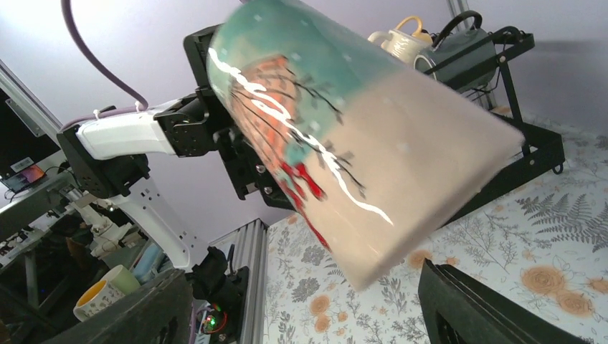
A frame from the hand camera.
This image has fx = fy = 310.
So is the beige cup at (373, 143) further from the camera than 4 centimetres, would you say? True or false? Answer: true
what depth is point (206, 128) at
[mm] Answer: 323 millimetres
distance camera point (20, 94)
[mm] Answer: 748 millimetres
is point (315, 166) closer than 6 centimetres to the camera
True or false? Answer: false
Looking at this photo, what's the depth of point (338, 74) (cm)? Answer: 11.3 centimetres
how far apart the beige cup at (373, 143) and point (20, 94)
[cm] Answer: 98.6 centimetres
